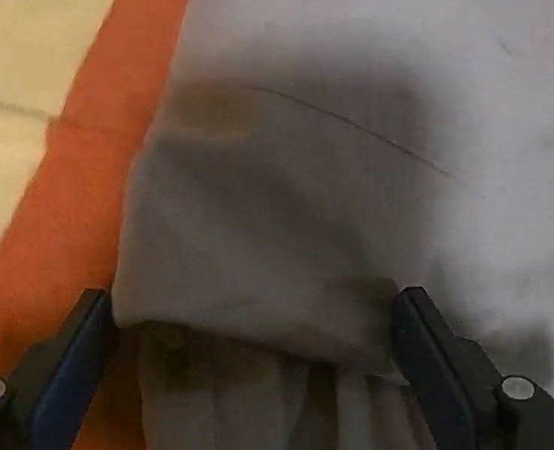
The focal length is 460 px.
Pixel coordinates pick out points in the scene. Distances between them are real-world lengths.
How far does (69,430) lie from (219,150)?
2.80 inches

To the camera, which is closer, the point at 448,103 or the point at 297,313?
the point at 297,313

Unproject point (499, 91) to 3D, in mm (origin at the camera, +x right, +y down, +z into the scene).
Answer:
(72, -41, 133)

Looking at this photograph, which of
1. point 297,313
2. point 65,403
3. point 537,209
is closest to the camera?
point 65,403

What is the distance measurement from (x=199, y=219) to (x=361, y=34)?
71 millimetres

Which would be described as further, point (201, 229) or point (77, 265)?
point (77, 265)

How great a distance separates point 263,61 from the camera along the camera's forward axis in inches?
4.65

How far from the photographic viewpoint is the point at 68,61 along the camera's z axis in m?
0.153

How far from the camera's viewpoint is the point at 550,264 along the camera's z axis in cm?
11.8

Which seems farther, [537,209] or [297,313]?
[537,209]

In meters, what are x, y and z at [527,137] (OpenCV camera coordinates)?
(0.080, -0.026, 0.131)

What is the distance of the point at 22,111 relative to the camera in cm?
13.8

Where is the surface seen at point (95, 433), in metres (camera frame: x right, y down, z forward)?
(-0.046, 0.056, 0.106)

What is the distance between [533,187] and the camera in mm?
125

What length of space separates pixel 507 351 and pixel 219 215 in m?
0.085

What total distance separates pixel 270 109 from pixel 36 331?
0.088 meters

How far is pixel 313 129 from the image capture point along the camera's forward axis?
113 mm

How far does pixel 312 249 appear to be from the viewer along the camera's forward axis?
0.107 meters

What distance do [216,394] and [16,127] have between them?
0.353 feet

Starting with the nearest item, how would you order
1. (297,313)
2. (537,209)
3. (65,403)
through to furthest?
(65,403), (297,313), (537,209)

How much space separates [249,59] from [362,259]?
6.0 centimetres

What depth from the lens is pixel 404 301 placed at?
10.3cm

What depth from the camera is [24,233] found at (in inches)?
4.89
